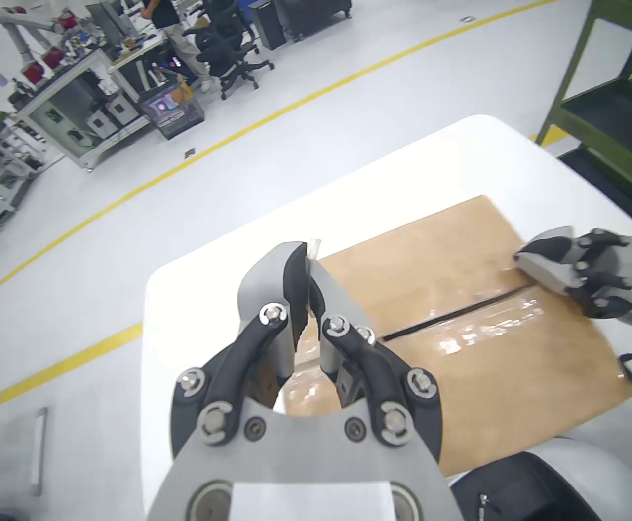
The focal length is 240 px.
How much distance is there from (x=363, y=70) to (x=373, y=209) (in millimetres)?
2256

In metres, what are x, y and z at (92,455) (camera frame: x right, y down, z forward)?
(-1.087, 0.974, 1.062)

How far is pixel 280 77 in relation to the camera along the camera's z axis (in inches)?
95.94

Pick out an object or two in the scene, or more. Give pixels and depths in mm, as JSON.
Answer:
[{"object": "box", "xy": [444, 276], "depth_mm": 250}]

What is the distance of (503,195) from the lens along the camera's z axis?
44.7 cm

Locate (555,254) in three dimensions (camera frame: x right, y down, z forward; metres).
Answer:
(0.236, -0.008, 0.208)

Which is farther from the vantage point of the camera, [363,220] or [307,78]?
[307,78]

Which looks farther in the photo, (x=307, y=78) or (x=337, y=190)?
(x=307, y=78)

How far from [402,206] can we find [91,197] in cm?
323.6

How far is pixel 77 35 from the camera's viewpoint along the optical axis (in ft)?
7.04

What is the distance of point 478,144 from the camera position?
521 millimetres

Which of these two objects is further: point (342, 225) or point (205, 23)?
point (205, 23)

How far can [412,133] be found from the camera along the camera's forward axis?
4.980ft

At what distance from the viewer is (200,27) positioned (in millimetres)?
2091

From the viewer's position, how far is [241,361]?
76 mm

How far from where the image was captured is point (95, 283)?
5.545 ft

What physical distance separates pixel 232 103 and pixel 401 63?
170.3 centimetres

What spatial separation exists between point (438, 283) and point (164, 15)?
3.70 meters
